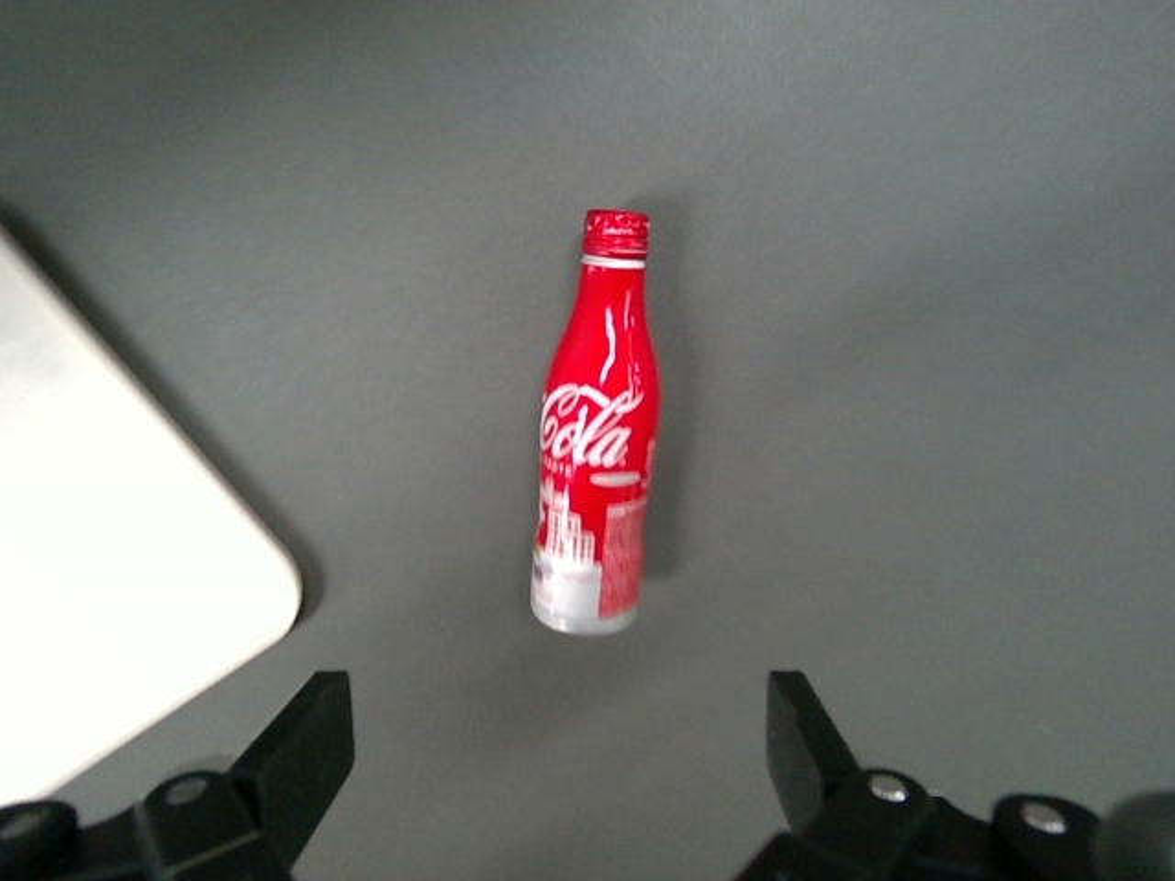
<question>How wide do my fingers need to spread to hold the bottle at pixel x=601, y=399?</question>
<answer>5 centimeters</answer>
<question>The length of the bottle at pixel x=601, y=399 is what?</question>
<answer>18 centimeters</answer>
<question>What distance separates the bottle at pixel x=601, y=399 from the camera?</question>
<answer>28 centimeters</answer>
